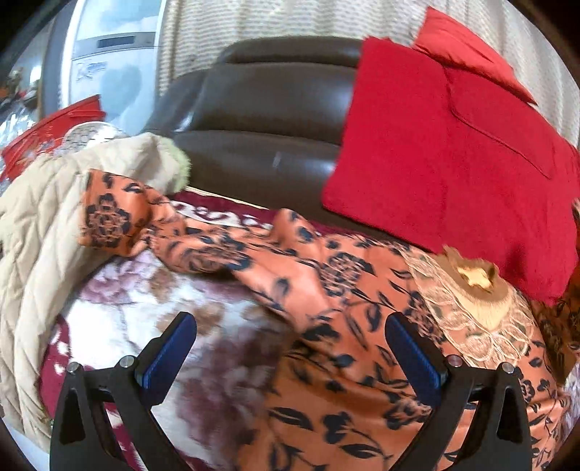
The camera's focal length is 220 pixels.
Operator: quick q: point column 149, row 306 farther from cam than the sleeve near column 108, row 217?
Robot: No.
